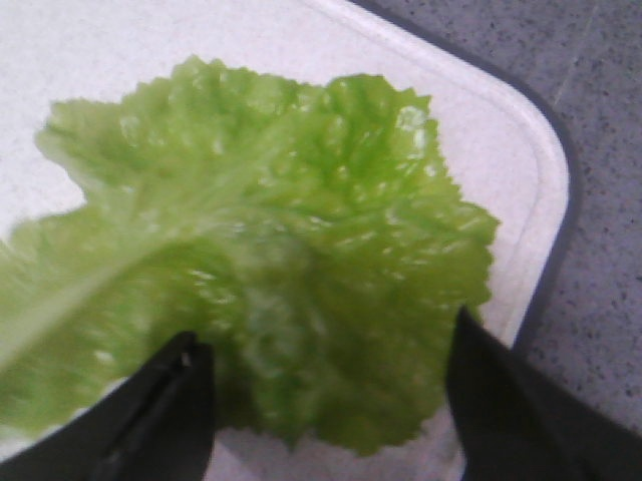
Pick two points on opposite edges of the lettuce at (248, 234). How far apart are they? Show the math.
True size: about 10.7 cm
Endpoints: (236, 424), (259, 74)
Size in pixels = sqrt((259 - 236)^2 + (424 - 74)^2) = 351 px
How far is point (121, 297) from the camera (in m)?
0.120
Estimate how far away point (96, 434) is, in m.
0.074
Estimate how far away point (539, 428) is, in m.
0.072
